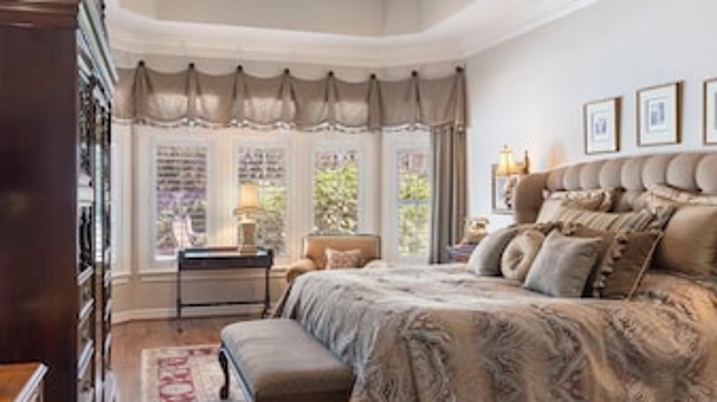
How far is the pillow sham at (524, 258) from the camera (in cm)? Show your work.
Edge pixels: (535, 227), (506, 280)
Real span: about 35.7 cm
Apparent span = sqrt((535 - 506)^2 + (280 - 227)^2) = 60 px
Focal length: about 630 px
Distance from the camera = focal length * real span / apparent span = 630 * 35.7 / 60 = 374.9 cm
